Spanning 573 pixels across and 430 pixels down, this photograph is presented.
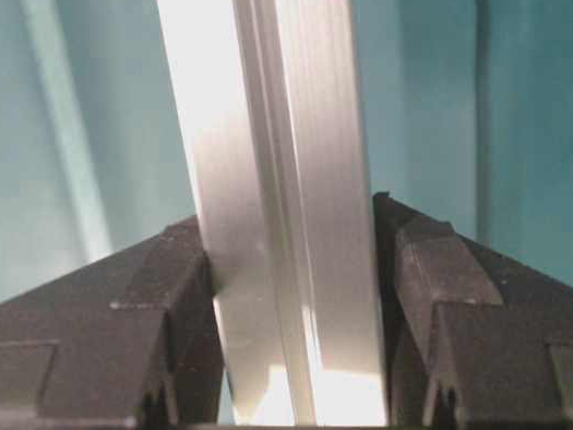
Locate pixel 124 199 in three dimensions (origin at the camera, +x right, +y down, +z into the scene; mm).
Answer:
(-80, -8, 349)

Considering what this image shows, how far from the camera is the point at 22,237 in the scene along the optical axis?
0.358 m

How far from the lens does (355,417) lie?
0.134 metres

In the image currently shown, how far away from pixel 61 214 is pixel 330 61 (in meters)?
0.266

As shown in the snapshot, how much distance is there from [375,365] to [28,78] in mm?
253

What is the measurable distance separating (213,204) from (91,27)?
0.222 m

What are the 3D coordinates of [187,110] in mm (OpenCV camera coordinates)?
(-16, -17, 117)

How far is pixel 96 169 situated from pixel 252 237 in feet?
0.778

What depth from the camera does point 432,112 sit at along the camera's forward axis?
0.327 meters

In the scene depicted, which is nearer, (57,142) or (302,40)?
(302,40)

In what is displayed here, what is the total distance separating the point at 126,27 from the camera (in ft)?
1.027

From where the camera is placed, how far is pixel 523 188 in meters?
0.340

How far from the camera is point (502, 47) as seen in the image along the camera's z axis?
313mm

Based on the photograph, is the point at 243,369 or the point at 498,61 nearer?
the point at 243,369

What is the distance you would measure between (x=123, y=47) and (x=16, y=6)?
0.162ft

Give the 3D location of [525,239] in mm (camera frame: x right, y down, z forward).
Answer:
(117, 12, 350)

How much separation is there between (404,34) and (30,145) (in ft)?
0.599

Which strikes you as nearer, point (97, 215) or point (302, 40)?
point (302, 40)

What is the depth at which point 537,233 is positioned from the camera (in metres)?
0.348

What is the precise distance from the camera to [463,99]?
32.4 cm

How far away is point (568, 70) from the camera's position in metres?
0.317
